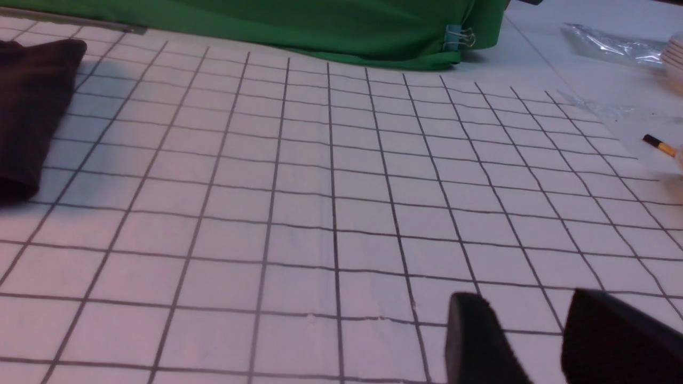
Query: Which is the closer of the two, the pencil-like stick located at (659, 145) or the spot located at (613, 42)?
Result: The pencil-like stick
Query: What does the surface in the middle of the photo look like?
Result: It is a white surface marked with a grid of dark lines.
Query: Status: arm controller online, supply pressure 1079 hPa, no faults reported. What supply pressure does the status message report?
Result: The reported supply pressure is 1079 hPa.
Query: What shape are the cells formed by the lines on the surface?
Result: Four-sided, like squares or rectangles
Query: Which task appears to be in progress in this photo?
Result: No specific task is evident, as the gripper is not visibly holding anything.
